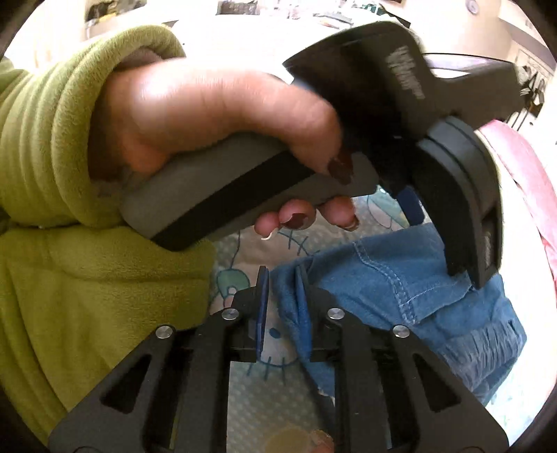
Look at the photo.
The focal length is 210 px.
Say which is more distant from the camera: point <231, 288> or point <239, 333>. Format: JSON
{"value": "point <231, 288>"}
Of point <296, 101> and point <204, 223>, which one is farther from the camera? Format: JSON
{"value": "point <204, 223>"}
Find how much deeper point <284, 326> is than point <356, 327> in this image. Report lengths in centimetres. No need to be exact. Format: JSON
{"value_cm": 7}
